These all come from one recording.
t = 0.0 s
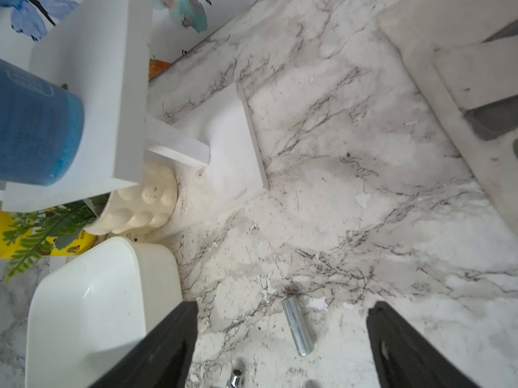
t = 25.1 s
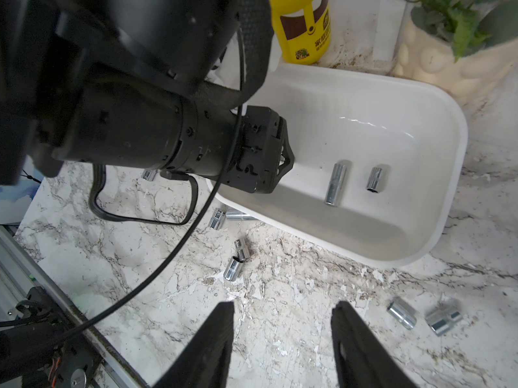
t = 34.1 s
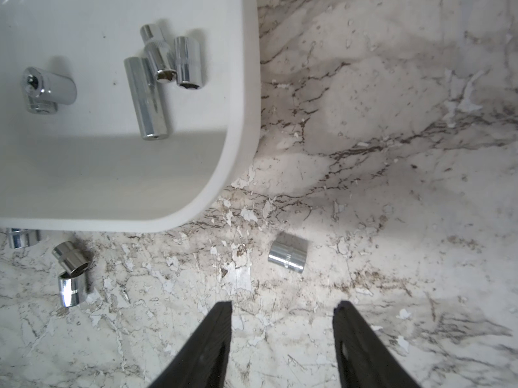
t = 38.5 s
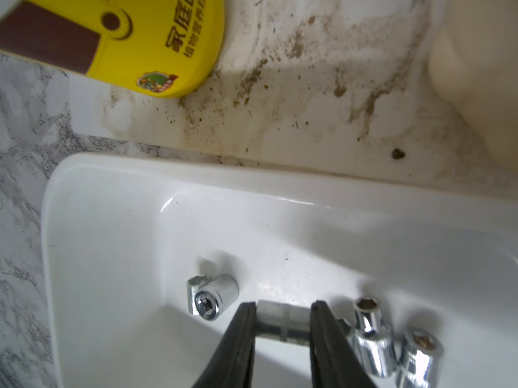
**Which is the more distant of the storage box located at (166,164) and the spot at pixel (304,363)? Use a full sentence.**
Of the pair the storage box located at (166,164) and the spot at pixel (304,363), the one farther out is the spot at pixel (304,363).

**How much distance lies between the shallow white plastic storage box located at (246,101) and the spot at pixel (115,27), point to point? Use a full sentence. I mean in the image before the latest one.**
A straight line from the shallow white plastic storage box located at (246,101) to the spot at pixel (115,27) would be 145 mm long.

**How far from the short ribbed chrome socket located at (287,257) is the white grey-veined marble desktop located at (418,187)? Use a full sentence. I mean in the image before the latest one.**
The distance of the white grey-veined marble desktop located at (418,187) from the short ribbed chrome socket located at (287,257) is about 89 mm.

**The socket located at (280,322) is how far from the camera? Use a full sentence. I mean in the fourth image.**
The distance from the camera to the socket located at (280,322) is 84 mm.

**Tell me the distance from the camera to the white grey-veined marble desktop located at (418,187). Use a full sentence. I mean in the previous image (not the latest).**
The distance from the camera to the white grey-veined marble desktop located at (418,187) comes out to 123 mm.

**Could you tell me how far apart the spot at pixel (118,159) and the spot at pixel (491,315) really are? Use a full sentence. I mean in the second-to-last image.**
The real-world distance between the spot at pixel (118,159) and the spot at pixel (491,315) is approximately 272 mm.

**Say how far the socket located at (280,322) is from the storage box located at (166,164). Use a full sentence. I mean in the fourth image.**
The actual distance between the socket located at (280,322) and the storage box located at (166,164) is close to 67 mm.

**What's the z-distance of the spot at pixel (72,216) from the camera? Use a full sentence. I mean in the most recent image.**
The distance from the camera to the spot at pixel (72,216) is 128 mm.

